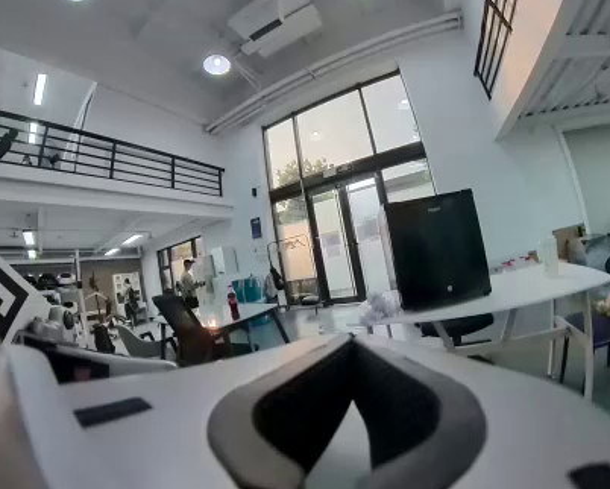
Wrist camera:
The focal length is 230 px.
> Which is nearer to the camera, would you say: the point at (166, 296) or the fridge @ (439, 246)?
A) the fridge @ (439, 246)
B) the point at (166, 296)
A) the fridge @ (439, 246)
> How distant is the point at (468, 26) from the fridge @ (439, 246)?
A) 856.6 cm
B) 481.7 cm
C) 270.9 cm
B) 481.7 cm
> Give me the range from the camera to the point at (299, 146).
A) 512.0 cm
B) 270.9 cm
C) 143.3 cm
A) 512.0 cm
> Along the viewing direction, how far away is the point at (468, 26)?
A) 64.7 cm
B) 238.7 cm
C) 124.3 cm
B) 238.7 cm
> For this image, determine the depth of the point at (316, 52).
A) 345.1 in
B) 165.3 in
B) 165.3 in
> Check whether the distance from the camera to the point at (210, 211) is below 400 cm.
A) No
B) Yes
A) No
